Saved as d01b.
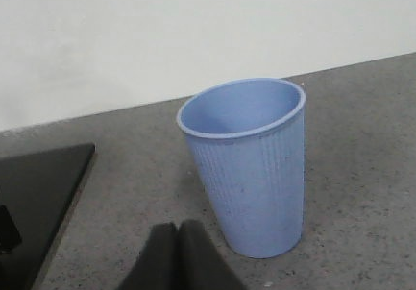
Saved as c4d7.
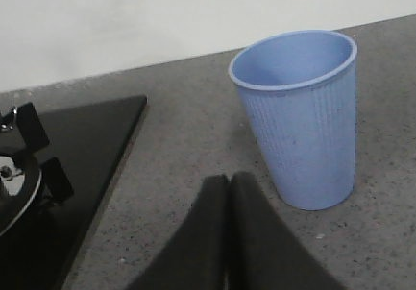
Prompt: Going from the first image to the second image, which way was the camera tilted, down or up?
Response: Down.

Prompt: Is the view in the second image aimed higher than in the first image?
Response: No.

